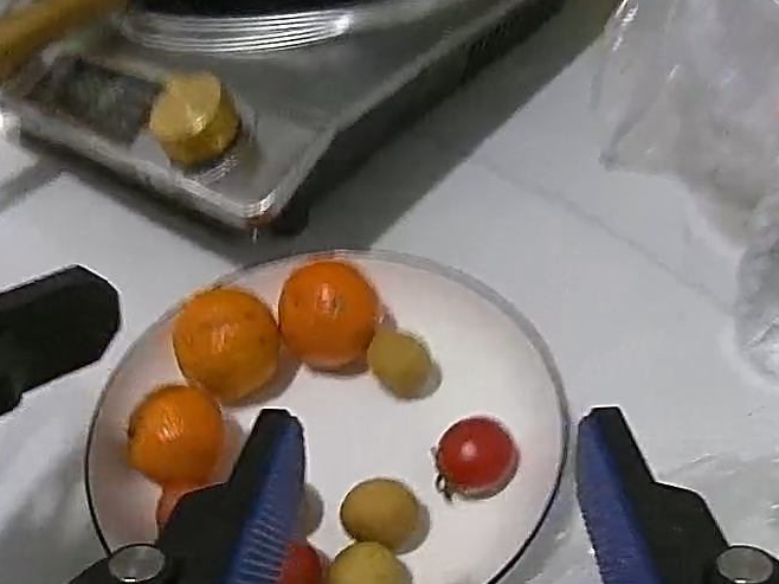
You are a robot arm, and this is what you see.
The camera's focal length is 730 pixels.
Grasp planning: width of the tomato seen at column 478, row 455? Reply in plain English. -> 28 millimetres, roughly.
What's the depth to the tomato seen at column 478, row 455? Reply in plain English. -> It's roughly 237 millimetres from the lens.
